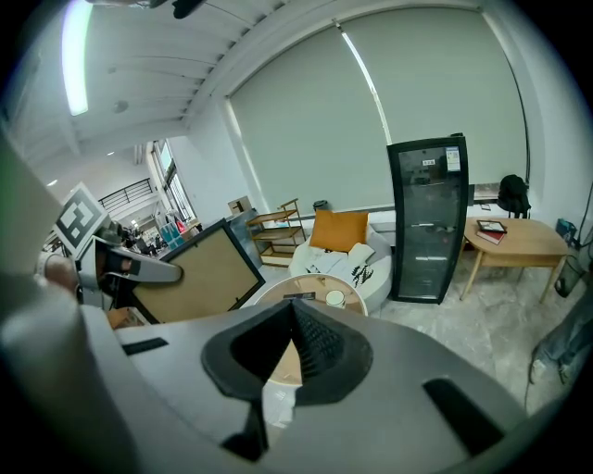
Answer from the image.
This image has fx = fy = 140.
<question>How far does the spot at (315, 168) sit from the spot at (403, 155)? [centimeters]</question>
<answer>109.2 centimeters.</answer>
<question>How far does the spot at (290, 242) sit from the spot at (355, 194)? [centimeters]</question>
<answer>102.8 centimeters.</answer>
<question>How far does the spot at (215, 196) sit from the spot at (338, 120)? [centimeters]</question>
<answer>233.2 centimeters.</answer>
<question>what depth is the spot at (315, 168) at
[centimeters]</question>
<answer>147.8 centimeters.</answer>
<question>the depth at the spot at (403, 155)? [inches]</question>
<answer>19.3 inches.</answer>
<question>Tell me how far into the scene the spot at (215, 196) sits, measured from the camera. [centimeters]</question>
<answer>237.2 centimeters.</answer>
